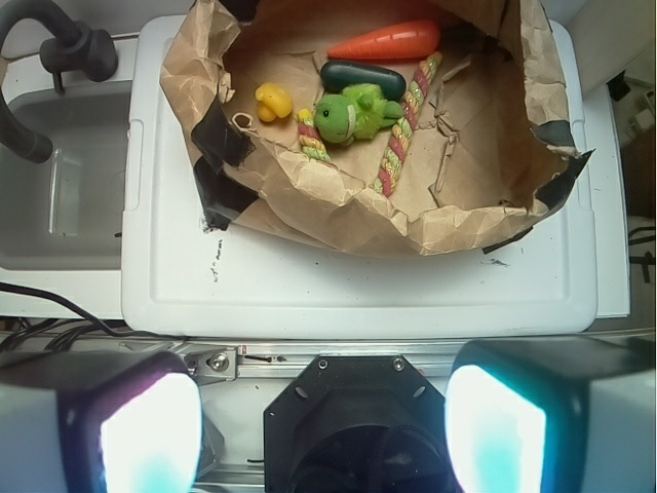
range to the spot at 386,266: 27.6 cm
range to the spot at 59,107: 33.4 cm
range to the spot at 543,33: 19.4 cm
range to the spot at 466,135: 27.3 cm
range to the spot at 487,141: 27.1 cm
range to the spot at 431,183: 27.1 cm
